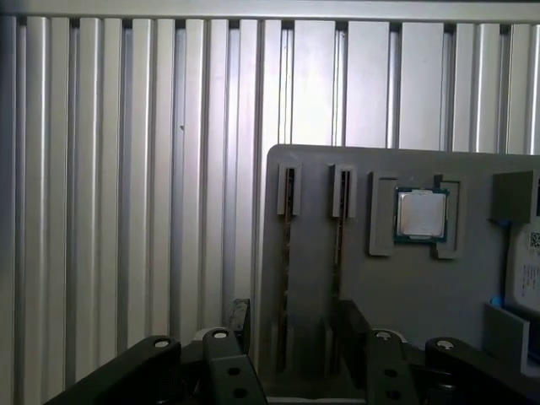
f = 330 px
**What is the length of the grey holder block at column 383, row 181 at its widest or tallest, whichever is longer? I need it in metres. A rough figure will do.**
0.06 metres

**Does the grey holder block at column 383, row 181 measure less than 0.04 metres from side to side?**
yes

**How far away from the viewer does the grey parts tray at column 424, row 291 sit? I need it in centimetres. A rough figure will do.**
24 centimetres

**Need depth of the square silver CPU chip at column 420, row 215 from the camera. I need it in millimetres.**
224 millimetres

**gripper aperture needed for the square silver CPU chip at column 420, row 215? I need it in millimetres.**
34 millimetres

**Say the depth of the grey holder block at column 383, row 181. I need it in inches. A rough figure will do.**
9 inches

